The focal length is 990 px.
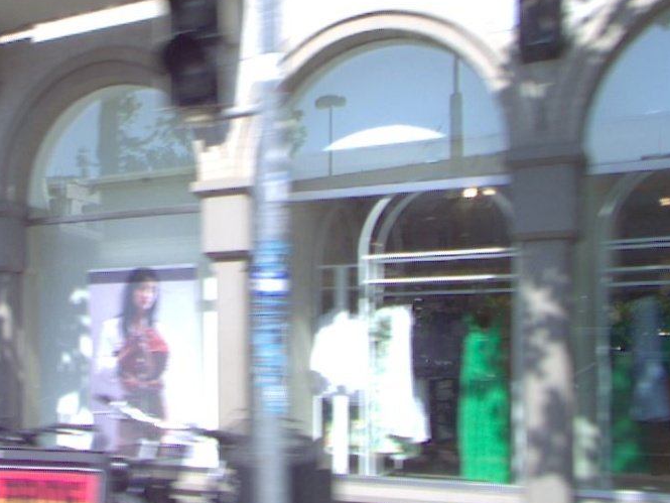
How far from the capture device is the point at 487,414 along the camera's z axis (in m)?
8.86

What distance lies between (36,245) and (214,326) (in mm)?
1971

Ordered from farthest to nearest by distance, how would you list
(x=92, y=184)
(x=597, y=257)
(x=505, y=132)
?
(x=92, y=184), (x=597, y=257), (x=505, y=132)

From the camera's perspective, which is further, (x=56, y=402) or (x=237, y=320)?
(x=56, y=402)

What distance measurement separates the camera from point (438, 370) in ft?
29.4

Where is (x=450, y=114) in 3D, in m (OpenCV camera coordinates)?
(0.88, -1.06, 8.65)

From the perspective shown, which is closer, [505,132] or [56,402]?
[505,132]

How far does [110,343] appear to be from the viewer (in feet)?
31.6

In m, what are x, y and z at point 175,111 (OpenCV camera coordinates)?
(-0.63, -0.53, 3.94)

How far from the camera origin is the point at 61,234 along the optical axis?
10235 mm

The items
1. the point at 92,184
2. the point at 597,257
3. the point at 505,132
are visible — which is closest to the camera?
the point at 505,132

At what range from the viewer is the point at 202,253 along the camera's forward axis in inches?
382

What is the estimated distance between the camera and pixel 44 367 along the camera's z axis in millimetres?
10174

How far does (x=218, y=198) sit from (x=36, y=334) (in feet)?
8.49

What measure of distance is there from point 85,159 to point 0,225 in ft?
3.58

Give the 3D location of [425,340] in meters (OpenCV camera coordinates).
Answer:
(0.75, 0.76, 9.07)

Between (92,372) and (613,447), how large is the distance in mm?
4720

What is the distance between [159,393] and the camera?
945 centimetres

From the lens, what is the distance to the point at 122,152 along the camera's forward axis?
9.55 metres

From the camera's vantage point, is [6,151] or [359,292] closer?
[6,151]

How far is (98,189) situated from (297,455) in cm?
646

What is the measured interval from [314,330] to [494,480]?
2.28m

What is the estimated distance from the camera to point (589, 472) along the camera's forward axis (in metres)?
8.98
